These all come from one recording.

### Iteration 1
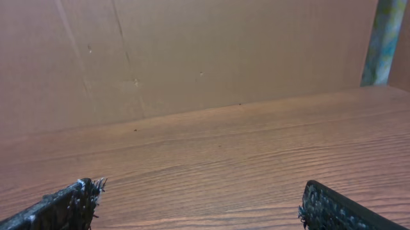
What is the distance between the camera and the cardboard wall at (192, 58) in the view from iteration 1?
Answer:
Depth: 57.4 centimeters.

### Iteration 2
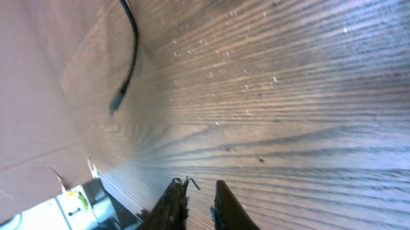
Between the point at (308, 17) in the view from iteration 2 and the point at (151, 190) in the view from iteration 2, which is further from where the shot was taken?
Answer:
The point at (151, 190) in the view from iteration 2 is the farther one.
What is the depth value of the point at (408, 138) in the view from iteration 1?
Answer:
37.3 centimeters.

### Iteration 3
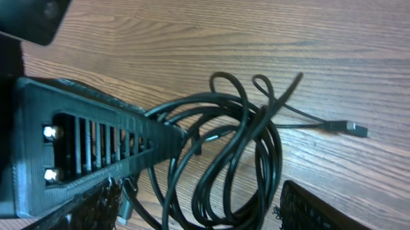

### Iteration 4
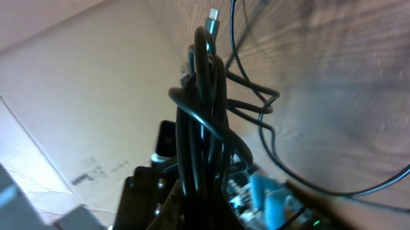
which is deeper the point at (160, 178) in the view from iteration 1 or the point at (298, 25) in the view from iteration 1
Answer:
The point at (298, 25) in the view from iteration 1 is the more distant one.
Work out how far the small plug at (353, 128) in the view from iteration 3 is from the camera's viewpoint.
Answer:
I'd estimate 25.3 centimeters.
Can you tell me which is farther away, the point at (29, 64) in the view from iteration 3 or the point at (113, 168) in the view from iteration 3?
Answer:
Probably the point at (29, 64) in the view from iteration 3.
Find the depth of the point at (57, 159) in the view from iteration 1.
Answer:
Somewhere near 50.2 centimeters.
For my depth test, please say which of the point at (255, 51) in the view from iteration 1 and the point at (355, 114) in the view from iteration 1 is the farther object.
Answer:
The point at (255, 51) in the view from iteration 1 sits farther back.
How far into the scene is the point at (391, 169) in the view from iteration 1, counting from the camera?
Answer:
Maybe 31.6 centimeters.
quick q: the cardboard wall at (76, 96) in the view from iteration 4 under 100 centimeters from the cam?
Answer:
yes
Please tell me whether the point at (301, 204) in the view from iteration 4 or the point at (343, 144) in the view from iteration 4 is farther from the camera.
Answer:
My answer is the point at (301, 204) in the view from iteration 4.
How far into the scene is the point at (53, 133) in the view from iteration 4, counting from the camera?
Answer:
Estimated at 80.5 centimeters.
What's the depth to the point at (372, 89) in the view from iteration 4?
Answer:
The camera is 17.6 centimeters from the point at (372, 89) in the view from iteration 4.
